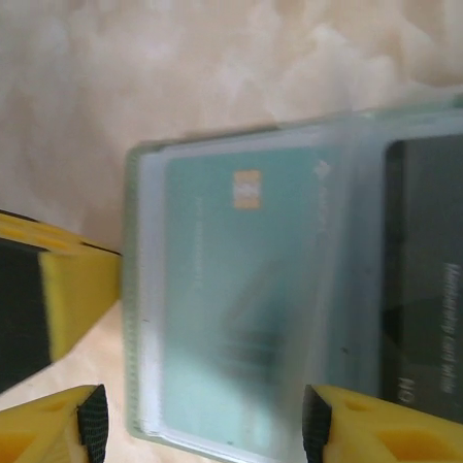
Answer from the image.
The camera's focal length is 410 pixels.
(1) If the photo is rotated 180 degrees, on which side of the black credit card at (x=461, y=299) does the teal credit card at (x=234, y=299) appear, right or left?
(A) right
(B) left
Solution: A
(2) To approach the black credit card at (x=461, y=299) from the side facing the teal credit card at (x=234, y=299), do I come in from the left or right, in the camera view?
(A) left
(B) right
Solution: A
